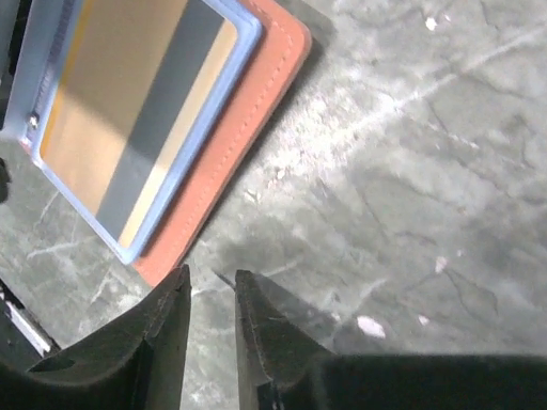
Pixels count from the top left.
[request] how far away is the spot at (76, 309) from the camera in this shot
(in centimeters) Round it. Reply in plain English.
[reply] In camera coordinates, the spot at (76, 309) has a depth of 20 centimeters.
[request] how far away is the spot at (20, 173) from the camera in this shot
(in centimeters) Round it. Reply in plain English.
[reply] In camera coordinates, the spot at (20, 173) has a depth of 19 centimeters.
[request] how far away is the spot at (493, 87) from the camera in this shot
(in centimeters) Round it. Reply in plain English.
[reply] In camera coordinates, the spot at (493, 87) has a depth of 11 centimeters.
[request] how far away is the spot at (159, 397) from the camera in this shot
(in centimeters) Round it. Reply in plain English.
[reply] In camera coordinates, the spot at (159, 397) has a depth of 8 centimeters.
